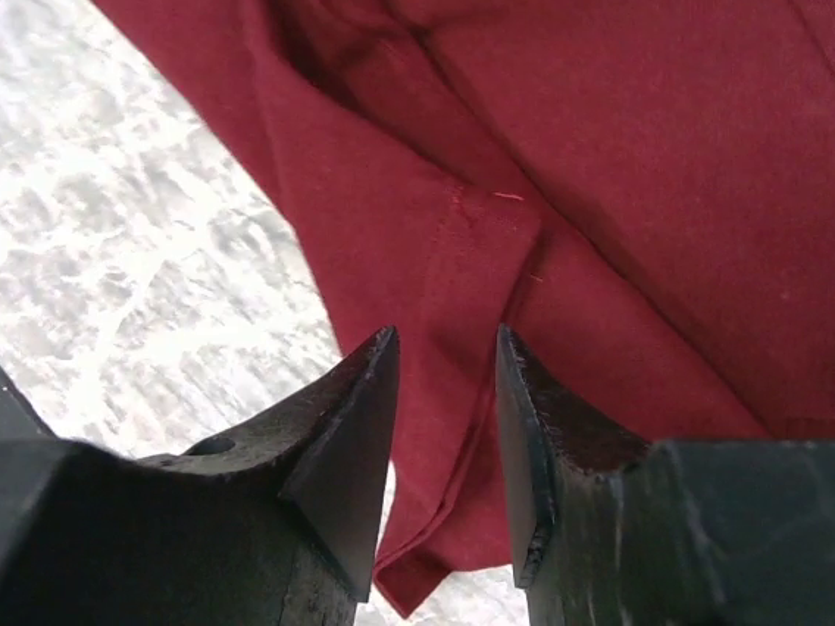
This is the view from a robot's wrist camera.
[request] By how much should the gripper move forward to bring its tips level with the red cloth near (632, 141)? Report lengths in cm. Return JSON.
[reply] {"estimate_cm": 3.7}
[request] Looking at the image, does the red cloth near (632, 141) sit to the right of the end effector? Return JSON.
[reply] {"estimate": true}
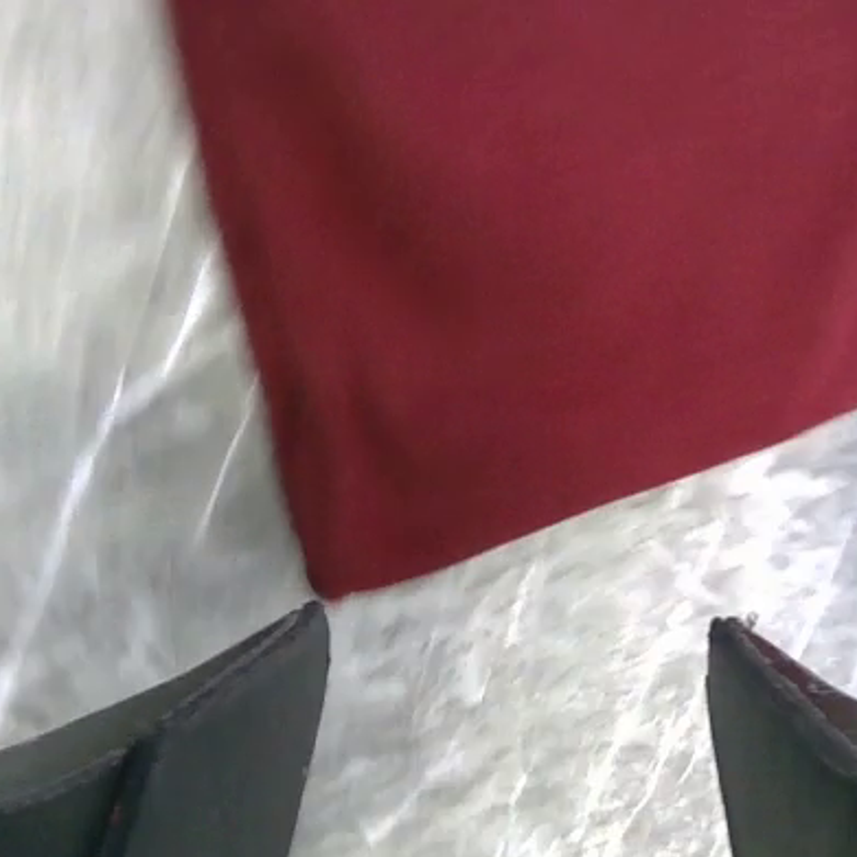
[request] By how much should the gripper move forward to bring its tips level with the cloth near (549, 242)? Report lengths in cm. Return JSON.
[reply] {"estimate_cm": 14.7}
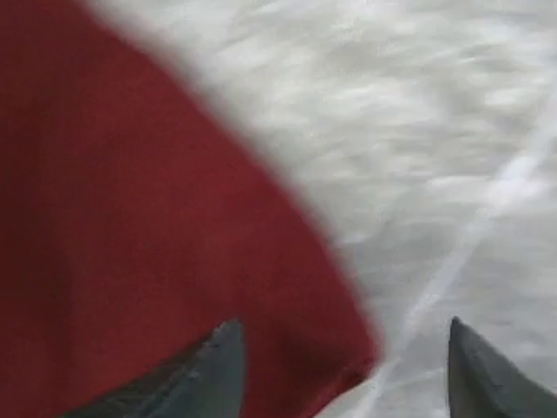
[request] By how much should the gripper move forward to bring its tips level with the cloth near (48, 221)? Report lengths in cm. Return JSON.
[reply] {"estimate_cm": 5.1}
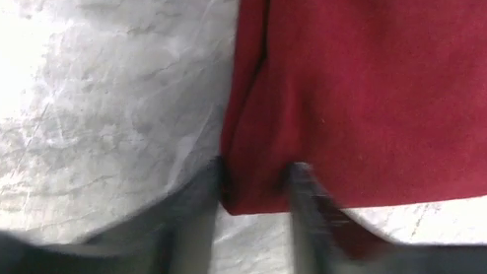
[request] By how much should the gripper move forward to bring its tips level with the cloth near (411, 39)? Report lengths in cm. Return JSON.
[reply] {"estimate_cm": 4.2}
